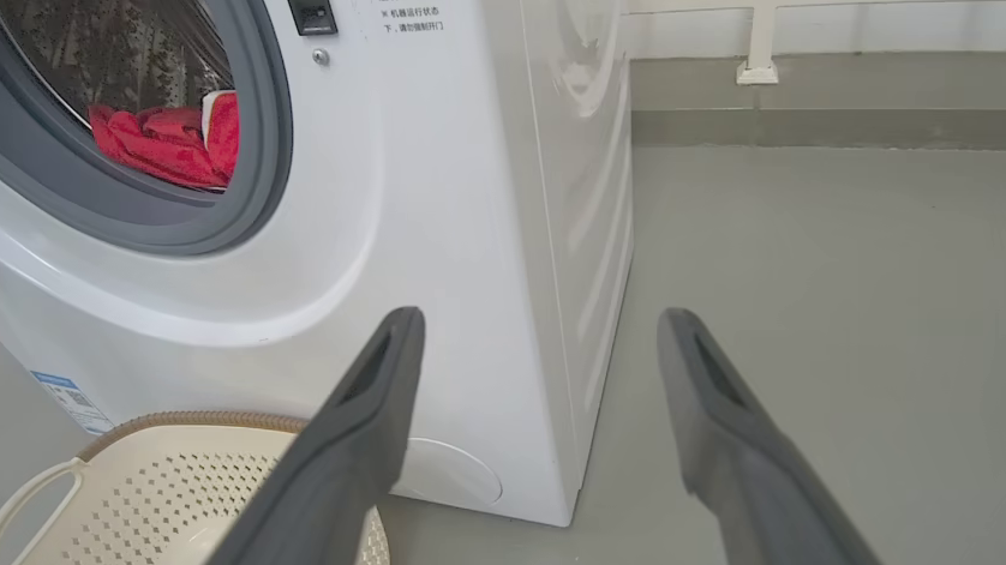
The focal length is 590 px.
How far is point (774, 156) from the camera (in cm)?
94.7
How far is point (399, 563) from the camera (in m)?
0.499
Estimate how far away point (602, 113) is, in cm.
49.0
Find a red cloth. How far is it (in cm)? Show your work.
Pixel: (151, 138)
Endpoints: (163, 108), (166, 180)
Size in the image = √((166 - 163)² + (180 - 108)²) = 72 px
Physical size ≈ 5.8 cm
Depth = focal length × physical size / size in the image = 590 × 5.8 / 72 = 47.5 cm
